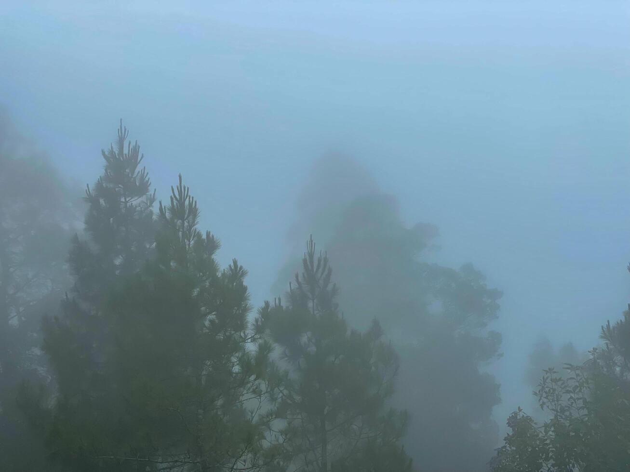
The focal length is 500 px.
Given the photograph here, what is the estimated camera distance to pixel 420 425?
94.5 feet

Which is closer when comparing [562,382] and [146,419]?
[146,419]

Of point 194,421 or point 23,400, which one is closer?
point 194,421

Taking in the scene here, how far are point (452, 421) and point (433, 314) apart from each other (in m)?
6.64

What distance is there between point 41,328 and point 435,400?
22.9m

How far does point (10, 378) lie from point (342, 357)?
1402cm

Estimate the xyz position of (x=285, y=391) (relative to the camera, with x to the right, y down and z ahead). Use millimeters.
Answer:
(-757, 3951, 12773)

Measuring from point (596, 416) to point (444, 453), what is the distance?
1756 centimetres

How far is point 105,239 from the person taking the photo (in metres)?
14.8

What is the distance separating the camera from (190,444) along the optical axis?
920cm

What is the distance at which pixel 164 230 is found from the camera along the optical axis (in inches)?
417

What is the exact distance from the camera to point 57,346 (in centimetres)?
1209

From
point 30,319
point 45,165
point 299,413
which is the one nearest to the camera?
point 299,413

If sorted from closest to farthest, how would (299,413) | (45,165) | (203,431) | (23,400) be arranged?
(203,431) → (23,400) → (299,413) → (45,165)

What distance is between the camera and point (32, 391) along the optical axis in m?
11.2

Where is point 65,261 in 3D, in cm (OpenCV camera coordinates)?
(-730, 76, 1477)

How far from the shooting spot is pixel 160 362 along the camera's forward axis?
9.60 meters

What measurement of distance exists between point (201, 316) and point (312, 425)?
507cm

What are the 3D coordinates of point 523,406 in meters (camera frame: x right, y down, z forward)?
(20.47, 16.75, 49.56)

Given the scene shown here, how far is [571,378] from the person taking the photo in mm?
13539

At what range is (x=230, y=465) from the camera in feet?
34.4

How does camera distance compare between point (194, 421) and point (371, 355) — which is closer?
point (194, 421)

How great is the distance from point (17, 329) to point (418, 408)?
2106cm
